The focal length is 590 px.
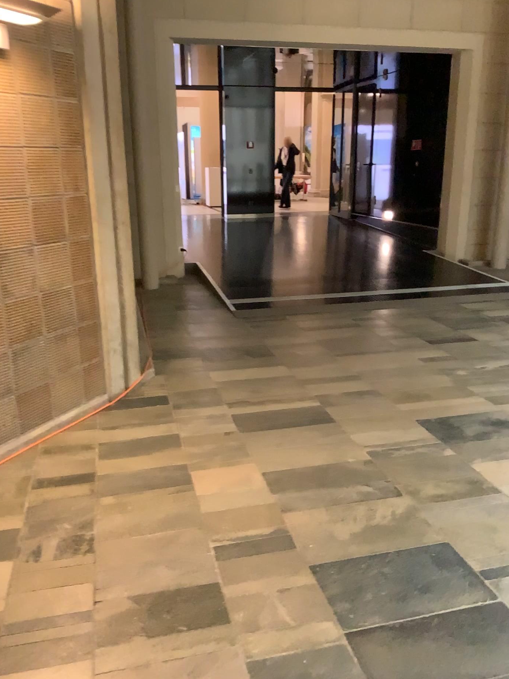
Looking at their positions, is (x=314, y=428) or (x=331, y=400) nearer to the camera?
(x=314, y=428)

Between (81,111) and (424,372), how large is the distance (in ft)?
9.42

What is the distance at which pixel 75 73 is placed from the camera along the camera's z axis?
10.8 ft

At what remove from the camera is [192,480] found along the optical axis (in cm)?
288

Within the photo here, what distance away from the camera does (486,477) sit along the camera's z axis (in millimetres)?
2860

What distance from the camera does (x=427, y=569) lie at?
2237 millimetres

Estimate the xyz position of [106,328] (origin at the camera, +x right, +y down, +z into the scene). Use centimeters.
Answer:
(-96, -7, 381)

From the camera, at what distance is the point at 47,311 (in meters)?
3.28

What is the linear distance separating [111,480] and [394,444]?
1510mm

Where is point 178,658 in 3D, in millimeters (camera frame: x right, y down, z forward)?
(-238, 995, 1846)

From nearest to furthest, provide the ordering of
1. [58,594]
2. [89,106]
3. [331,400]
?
[58,594] < [89,106] < [331,400]

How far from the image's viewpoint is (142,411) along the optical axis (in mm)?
3682

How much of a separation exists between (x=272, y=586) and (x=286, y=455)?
1.02m

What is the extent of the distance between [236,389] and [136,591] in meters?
2.01

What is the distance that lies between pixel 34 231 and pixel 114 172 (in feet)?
2.60

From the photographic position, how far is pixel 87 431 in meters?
3.41

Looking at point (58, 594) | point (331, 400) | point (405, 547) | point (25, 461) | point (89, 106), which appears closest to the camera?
point (58, 594)

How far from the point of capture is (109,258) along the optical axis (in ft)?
12.2

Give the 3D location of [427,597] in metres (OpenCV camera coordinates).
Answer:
(0.61, 0.91, 2.09)

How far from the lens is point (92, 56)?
10.9ft

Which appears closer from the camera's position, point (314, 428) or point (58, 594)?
point (58, 594)

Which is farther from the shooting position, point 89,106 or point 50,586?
point 89,106

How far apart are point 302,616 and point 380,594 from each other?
0.99ft
